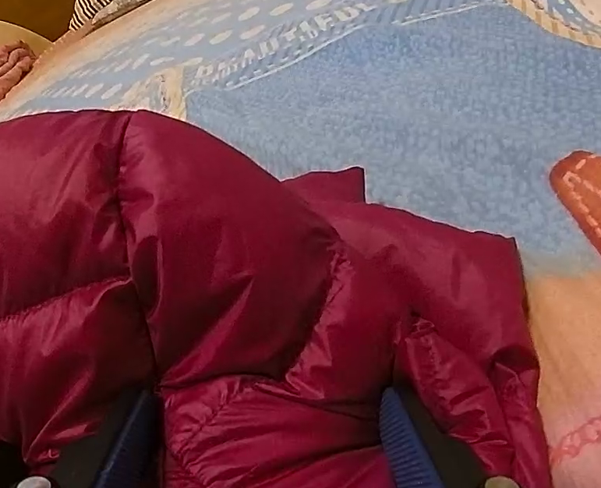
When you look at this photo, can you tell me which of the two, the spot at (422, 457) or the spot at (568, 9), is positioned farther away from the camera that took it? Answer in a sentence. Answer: Between the spot at (568, 9) and the spot at (422, 457), the one that lies farther from the camera is the spot at (568, 9).
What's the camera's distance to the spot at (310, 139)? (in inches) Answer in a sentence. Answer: The depth at the spot at (310, 139) is 9.9 in.
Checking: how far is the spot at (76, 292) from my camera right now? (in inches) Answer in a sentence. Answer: The range from the camera to the spot at (76, 292) is 4.2 in.
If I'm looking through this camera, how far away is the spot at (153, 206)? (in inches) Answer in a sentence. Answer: The depth at the spot at (153, 206) is 4.2 in.
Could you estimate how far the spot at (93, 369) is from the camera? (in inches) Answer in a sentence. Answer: The depth at the spot at (93, 369) is 4.1 in.
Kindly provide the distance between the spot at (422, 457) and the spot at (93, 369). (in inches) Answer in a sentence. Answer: Between the spot at (422, 457) and the spot at (93, 369), the distance is 3.0 in.
